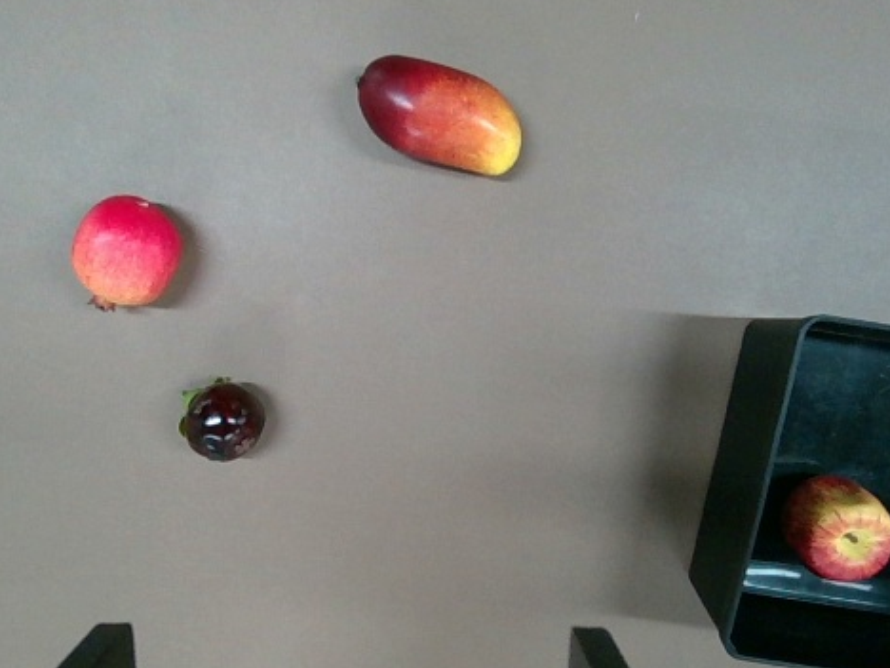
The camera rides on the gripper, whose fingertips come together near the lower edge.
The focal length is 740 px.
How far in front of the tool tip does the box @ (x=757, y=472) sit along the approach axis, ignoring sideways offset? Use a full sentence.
Counting only the direction the gripper points, the box @ (x=757, y=472) is ahead of the jaw tips by 0.333 metres.
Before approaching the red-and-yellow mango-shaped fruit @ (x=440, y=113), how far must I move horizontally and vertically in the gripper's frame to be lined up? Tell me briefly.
Shift 0.038 metres right and 0.217 metres up.
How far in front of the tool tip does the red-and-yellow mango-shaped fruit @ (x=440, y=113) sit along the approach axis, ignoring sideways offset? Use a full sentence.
Counting only the direction the gripper points, the red-and-yellow mango-shaped fruit @ (x=440, y=113) is ahead of the jaw tips by 0.352 metres.
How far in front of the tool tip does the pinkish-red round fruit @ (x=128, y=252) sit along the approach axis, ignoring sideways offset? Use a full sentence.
Counting only the direction the gripper points, the pinkish-red round fruit @ (x=128, y=252) is ahead of the jaw tips by 0.356 metres.
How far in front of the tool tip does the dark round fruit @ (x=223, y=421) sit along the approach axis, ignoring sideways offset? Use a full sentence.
Counting only the direction the gripper points, the dark round fruit @ (x=223, y=421) is ahead of the jaw tips by 0.385 metres.
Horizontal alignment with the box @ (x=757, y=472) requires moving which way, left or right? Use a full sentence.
The side of the gripper that the box @ (x=757, y=472) is on is the right.
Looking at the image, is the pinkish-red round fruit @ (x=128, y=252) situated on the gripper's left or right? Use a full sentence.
In this image, the pinkish-red round fruit @ (x=128, y=252) sits on the gripper's left.
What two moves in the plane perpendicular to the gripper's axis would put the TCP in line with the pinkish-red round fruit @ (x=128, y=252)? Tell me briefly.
You'd move 0.177 metres left and 0.125 metres up.
